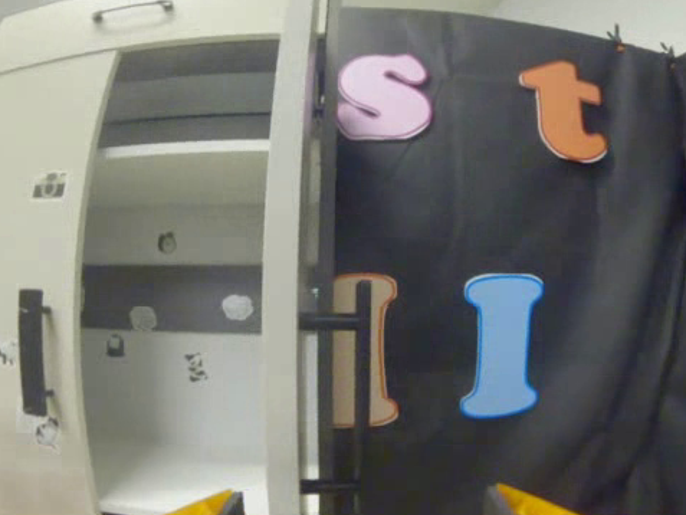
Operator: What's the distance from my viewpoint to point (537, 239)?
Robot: 84.8 cm
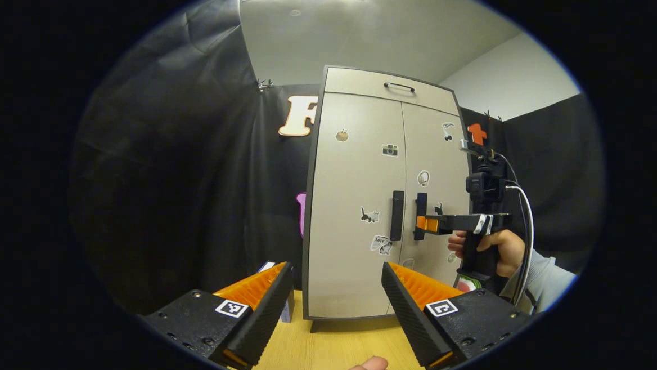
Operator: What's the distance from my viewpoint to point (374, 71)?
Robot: 53.1 cm
